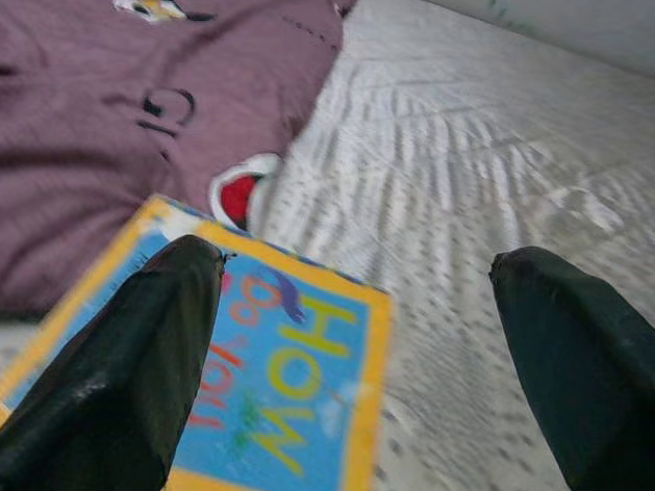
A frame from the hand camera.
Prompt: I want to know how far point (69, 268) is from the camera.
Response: About 9.7 inches.

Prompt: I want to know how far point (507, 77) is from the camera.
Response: About 34.6 inches.

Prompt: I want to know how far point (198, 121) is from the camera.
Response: About 14.8 inches.

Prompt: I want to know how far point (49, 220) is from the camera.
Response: About 9.7 inches.

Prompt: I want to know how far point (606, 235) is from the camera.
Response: About 19.5 inches.

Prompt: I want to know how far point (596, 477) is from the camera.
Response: About 2.7 inches.

